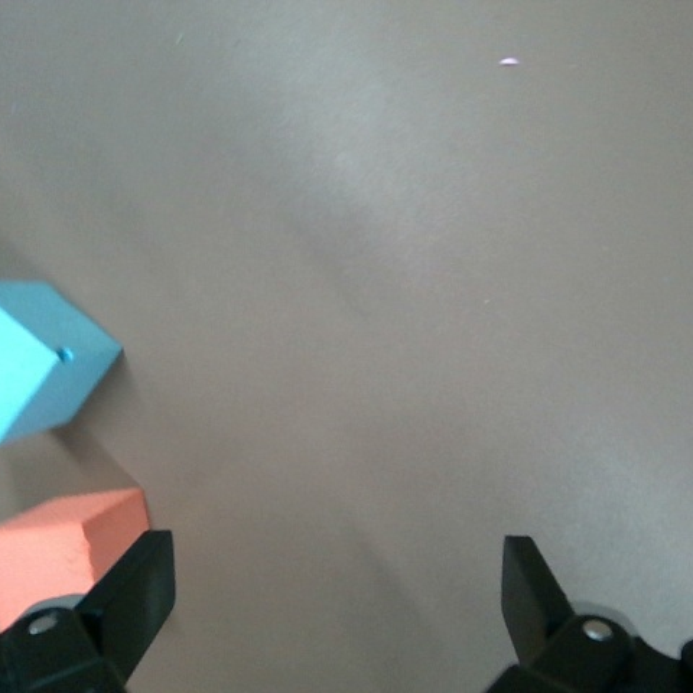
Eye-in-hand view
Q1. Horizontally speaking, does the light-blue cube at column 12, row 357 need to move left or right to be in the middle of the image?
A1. Right.

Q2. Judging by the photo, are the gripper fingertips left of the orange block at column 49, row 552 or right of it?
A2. Right.

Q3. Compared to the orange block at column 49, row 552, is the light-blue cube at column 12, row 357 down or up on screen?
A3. Up.

